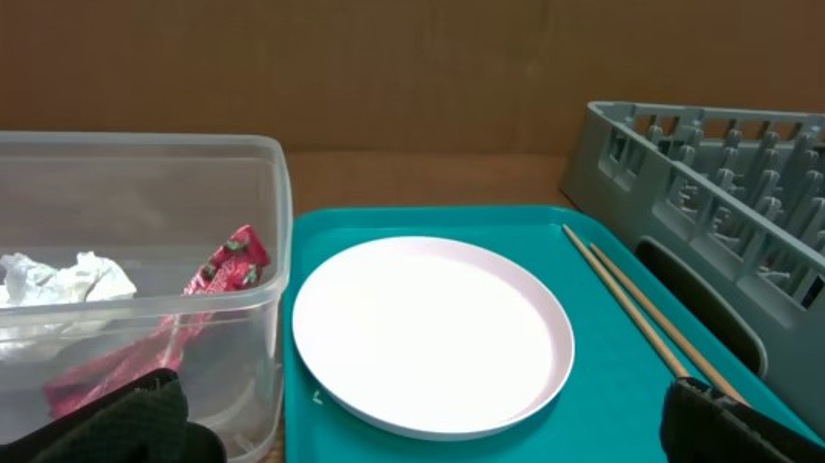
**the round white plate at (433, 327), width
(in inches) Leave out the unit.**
7.1

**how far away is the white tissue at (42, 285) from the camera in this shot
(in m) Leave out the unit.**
0.288

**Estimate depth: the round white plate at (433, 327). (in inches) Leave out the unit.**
13.7

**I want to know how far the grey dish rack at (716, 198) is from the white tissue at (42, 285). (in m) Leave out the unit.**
0.462

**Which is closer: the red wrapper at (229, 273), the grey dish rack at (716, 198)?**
red wrapper

